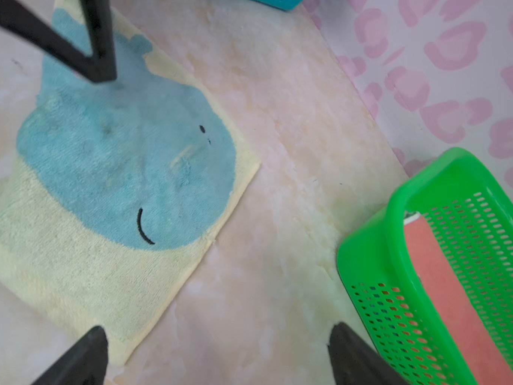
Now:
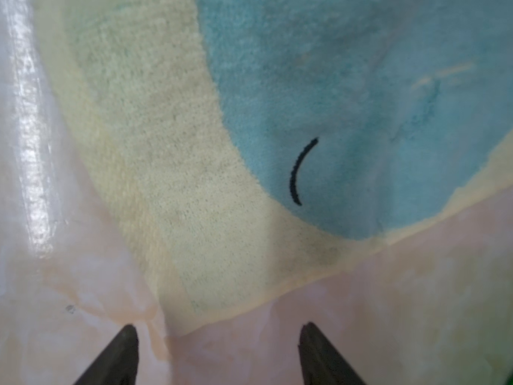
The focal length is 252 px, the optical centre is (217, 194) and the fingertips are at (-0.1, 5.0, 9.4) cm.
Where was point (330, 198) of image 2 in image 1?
[166, 230]
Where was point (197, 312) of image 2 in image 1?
[125, 343]
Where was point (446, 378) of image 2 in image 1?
[304, 290]
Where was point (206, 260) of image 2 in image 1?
[114, 305]
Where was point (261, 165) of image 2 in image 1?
[119, 236]
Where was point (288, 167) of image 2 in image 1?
[135, 228]
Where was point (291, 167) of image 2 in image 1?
[137, 227]
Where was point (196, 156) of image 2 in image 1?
[79, 250]
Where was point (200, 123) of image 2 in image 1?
[72, 232]
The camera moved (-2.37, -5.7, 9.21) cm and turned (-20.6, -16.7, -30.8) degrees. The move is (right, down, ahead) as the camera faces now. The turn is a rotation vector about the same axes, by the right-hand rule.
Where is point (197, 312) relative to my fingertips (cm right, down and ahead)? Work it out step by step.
Same point in image 1: (125, 343)
Lens distortion: small
With the camera's turn undone = (125, 343) rotated by (20.6, 16.7, 30.8) degrees = (175, 198)
Parallax in y = 198 - 312 = -114 px
Pixels from centre = 198 - 194 = 4 px
Depth = (focal length * move down - pixels from centre * move ahead) / parallax = (252 * (-5.7) - 4 * 9.21) / (-114) = (-1436.4 - 36.84) / (-114) = -1473.24 / (-114) = 12.9 cm
Right of the camera: about -1.0 cm
Down from the camera: about 5.7 cm
Offset = (right, down, depth) - fingertips = (-1.0, 5.7, 12.9) - (-0.1, 5.0, 9.4) = (-0.9, 0.7, 3.5) cm
Between the fingers? no
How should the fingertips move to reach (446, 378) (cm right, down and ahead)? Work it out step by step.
Same point in image 1: (304, 290)
Lens distortion: small
With the camera's turn undone = (304, 290) rotated by (20.6, 16.7, 30.8) degrees = (338, 254)
Parallax in y = 254 - 378 = -124 px
Pixels from centre = 254 - 194 = 60 px
Depth = (focal length * move down - pixels from centre * move ahead) / parallax = (252 * (-5.7) - 60 * 9.21) / (-124) = (-1436.4 - 552.6) / (-124) = -1989 / (-124) = 16.0 cm
Right of the camera: about 14.6 cm
Down from the camera: about 10.9 cm
Offset = (right, down, depth) - fingertips = (14.6, 10.9, 16.0) - (-0.1, 5.0, 9.4) = (14.7, 5.9, 6.6) cm
Between the fingers? no
